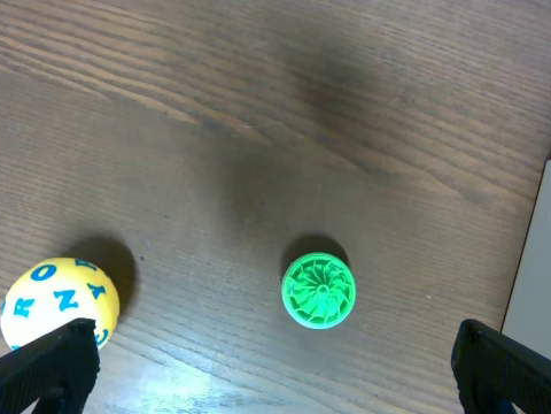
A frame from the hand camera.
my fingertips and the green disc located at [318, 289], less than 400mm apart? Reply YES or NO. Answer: YES
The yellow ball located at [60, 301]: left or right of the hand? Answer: left
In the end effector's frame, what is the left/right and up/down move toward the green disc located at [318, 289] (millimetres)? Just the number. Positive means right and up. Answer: (34, -90)
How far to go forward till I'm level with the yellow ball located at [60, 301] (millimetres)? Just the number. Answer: 95
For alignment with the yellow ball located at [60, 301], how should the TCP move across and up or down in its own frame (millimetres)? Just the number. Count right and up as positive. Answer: (-119, -69)
